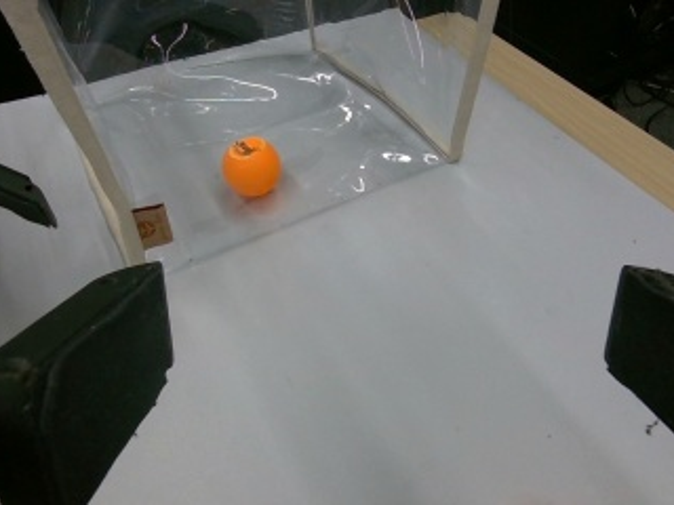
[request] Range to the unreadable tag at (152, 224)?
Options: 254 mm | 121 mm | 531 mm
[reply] 254 mm
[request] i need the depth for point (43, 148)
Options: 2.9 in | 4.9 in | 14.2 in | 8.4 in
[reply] 14.2 in
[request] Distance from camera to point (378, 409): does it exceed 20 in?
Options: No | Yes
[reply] No
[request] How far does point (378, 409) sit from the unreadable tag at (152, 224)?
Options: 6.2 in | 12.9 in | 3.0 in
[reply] 6.2 in
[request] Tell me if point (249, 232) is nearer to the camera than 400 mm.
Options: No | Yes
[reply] Yes
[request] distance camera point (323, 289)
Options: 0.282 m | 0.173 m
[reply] 0.282 m
